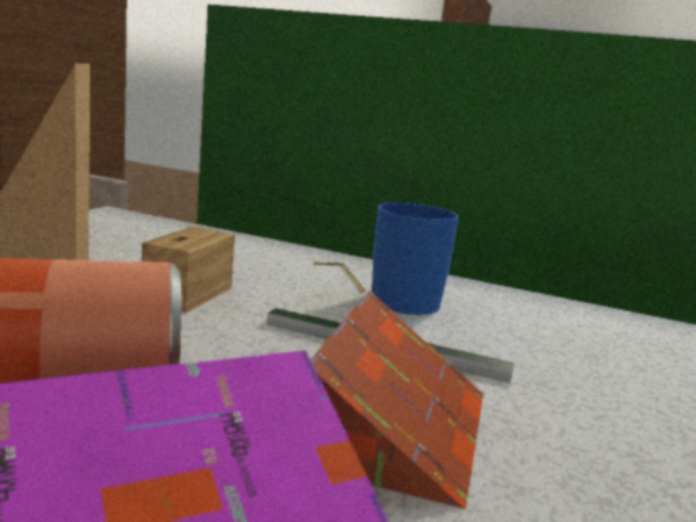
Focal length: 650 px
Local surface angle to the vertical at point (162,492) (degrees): 67
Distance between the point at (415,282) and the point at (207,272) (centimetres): 15.6
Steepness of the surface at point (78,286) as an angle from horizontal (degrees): 29
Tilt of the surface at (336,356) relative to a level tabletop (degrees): 33
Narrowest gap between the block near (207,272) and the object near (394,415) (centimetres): 13.6
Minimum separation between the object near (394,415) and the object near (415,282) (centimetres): 10.9
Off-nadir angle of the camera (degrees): 75
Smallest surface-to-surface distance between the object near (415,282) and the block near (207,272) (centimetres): 11.0
